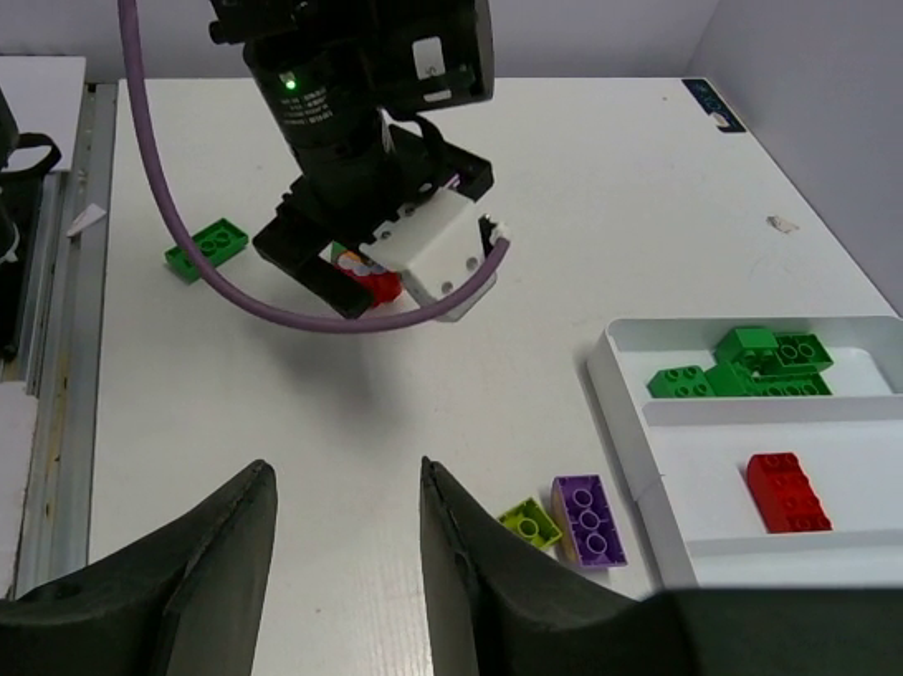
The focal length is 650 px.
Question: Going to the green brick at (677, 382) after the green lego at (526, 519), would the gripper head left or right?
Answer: right

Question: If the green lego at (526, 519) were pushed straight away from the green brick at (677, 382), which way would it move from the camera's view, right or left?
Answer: left

